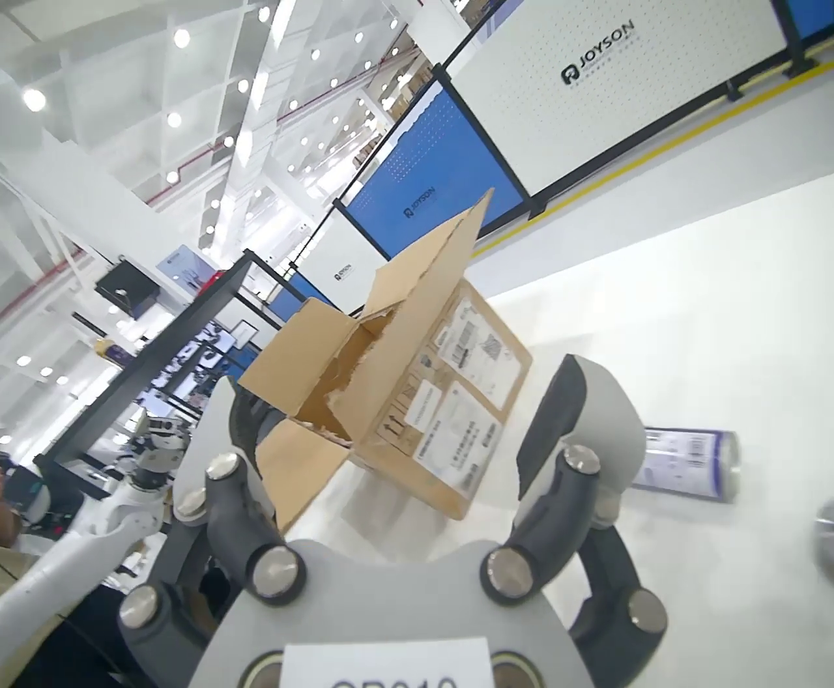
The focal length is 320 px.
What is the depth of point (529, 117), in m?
1.925
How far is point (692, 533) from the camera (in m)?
0.200
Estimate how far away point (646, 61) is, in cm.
147.8
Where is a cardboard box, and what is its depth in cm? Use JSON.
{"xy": [418, 383], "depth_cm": 31.6}
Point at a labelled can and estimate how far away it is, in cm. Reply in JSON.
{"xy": [687, 462], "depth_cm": 19.6}
